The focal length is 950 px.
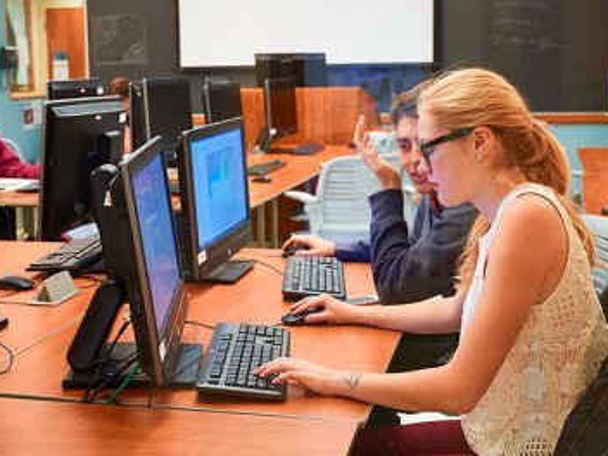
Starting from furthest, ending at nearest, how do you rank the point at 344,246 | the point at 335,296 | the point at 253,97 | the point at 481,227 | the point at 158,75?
the point at 158,75 > the point at 253,97 > the point at 344,246 > the point at 335,296 > the point at 481,227

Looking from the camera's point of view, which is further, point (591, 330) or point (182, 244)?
point (182, 244)

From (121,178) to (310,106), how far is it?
539cm

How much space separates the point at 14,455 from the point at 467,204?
1209 millimetres

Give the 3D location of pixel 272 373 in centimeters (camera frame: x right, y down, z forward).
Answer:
(-6, 27, 178)

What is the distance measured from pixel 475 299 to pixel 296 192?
333 centimetres

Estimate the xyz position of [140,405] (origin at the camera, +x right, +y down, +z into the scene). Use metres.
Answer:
(-0.30, 0.32, 1.72)

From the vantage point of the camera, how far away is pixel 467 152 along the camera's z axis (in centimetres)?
183

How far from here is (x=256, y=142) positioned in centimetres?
660

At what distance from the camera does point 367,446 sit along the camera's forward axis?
2.09 m

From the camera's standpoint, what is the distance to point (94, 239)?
3.04m

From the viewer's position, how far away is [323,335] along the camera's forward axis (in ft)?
7.10

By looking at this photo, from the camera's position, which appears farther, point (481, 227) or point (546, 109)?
point (546, 109)

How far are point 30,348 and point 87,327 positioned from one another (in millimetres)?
330

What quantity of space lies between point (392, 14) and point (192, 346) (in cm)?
624

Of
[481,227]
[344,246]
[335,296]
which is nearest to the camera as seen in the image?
[481,227]

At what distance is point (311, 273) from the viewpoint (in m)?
2.66

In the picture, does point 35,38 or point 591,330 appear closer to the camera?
point 591,330

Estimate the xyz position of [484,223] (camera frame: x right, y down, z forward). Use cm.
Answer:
(37, -1, 200)

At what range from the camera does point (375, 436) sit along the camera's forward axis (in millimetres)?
2113

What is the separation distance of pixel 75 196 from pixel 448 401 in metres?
1.47

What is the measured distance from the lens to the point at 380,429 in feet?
7.05

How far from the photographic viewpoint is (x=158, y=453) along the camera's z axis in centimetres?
151
